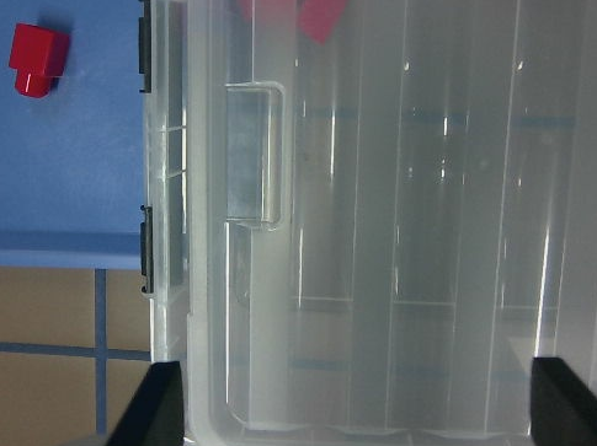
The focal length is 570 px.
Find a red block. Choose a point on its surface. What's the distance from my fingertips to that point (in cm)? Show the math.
Where the fingertips would meet: at (352, 371), depth: about 16.0 cm
Red block: at (38, 54), depth: about 46.1 cm
Forward = object depth - fingertip depth = 46.1 - 16.0 = 30.1 cm
Right of the fingertips: about -23.1 cm
Down from the fingertips: about -14.8 cm
Straight-line distance = sqrt(forward^2 + right^2 + down^2) = sqrt(30.1^2 + (-23.1)^2 + (-14.8)^2) = 40.7 cm
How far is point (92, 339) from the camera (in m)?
0.530
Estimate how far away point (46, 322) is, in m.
0.528
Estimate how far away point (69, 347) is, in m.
0.533
